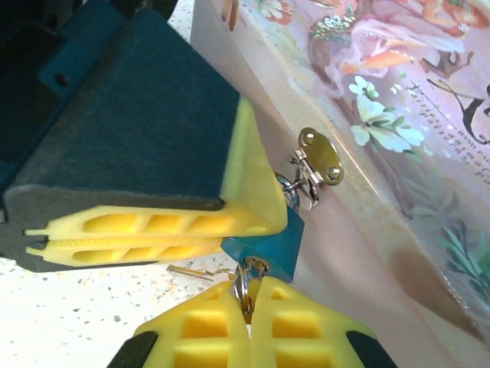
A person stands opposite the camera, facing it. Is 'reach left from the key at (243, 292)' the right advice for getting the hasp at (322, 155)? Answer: yes
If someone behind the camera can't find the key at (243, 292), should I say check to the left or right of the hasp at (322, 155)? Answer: left
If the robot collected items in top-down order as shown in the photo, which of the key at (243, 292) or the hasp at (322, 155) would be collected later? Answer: the key
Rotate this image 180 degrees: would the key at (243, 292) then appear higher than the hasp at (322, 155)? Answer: yes
